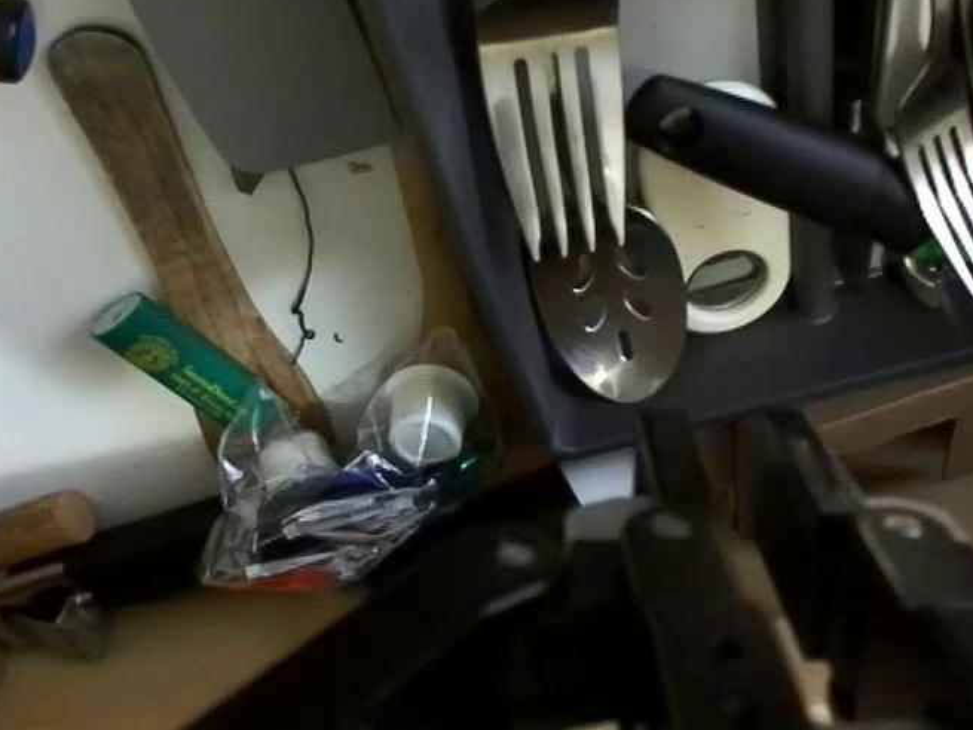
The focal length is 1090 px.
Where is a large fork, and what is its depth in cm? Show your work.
Location: (550, 17)
Endpoints: (479, 45), (617, 38)
Apparent size = sqrt((617 - 479)**2 + (45 - 38)**2) = 138 px
Real size ~ 3.8 cm
Depth = focal length * real size / apparent size = 1090 * 3.8 / 138 = 30.0 cm
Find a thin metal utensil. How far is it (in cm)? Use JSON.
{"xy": [947, 170], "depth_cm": 33.6}
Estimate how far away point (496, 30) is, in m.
0.29
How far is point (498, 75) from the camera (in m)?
0.30
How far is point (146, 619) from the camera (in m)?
0.48
